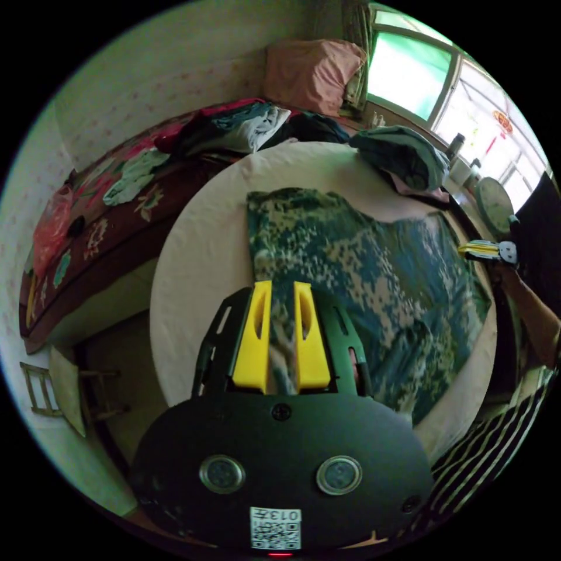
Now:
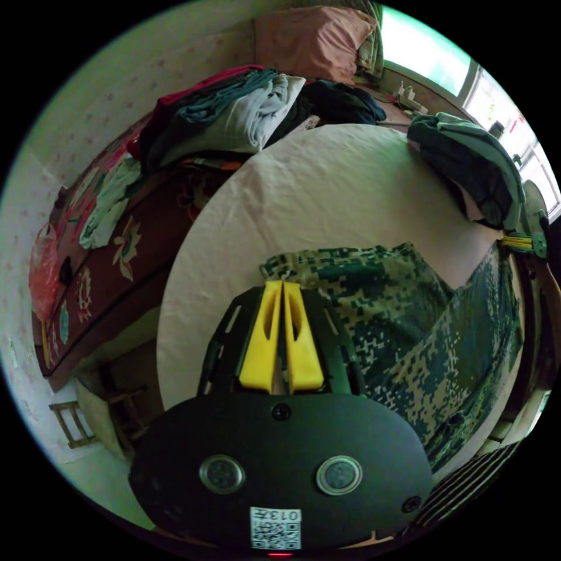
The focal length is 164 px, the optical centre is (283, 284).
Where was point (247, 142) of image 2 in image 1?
[247, 146]
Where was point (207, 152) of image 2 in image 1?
[221, 150]
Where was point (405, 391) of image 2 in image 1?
[342, 271]
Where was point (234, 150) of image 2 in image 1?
[238, 150]
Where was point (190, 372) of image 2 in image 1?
[187, 247]
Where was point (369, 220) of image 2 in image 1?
[311, 183]
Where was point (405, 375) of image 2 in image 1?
[339, 258]
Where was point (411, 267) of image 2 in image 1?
[336, 202]
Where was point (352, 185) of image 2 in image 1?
[304, 169]
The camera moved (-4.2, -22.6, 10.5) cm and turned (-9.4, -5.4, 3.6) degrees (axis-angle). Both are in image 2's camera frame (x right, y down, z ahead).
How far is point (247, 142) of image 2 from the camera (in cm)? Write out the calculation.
Match in image 1: (247, 146)
Lens distortion: too large to triangulate
Depth ≈ 22.2 cm
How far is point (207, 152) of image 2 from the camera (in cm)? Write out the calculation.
Match in image 1: (221, 150)
Lens distortion: too large to triangulate
Depth ≈ 26.1 cm
